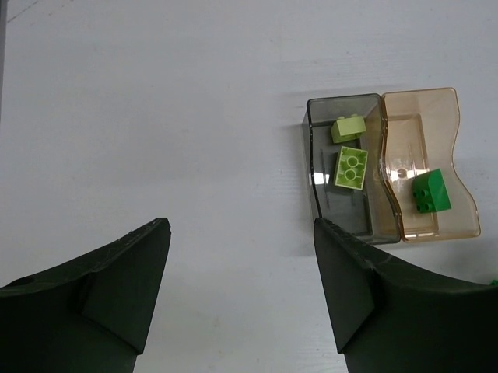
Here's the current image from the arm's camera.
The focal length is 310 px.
Q1. In terms of the image's left and right, which way does the dark green lego near <431, 197> go to reach the small yellow-green lego near <346, 128>?
[a] right
[b] left
A1. b

Q2. Which way in the image, up or down, should the robot move the small yellow-green lego near <346, 128> to put it at the dark green lego near <431, 197>?
[a] down
[b] up
A2. a

